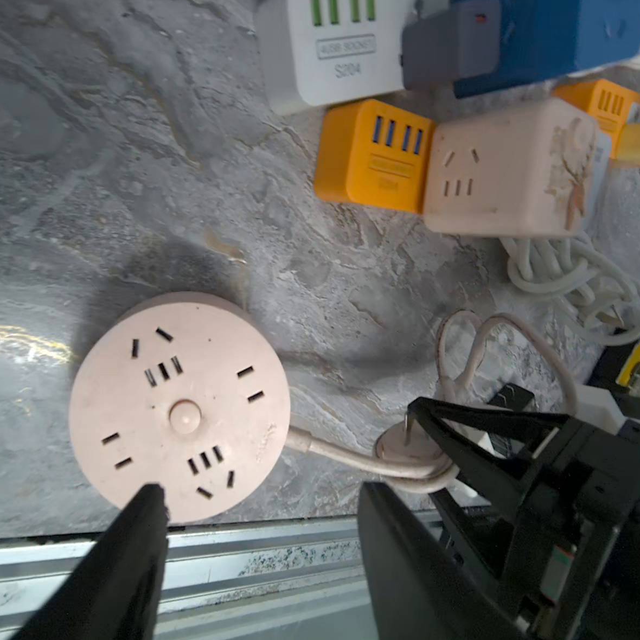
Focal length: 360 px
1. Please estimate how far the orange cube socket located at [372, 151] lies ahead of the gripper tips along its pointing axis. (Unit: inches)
Around 5.6 in.
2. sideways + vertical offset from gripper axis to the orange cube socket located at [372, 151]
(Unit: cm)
Right: 5.6 cm, then up: 6.8 cm.
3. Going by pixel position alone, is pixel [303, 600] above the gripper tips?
No.
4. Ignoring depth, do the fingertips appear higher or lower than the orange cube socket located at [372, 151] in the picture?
Lower.
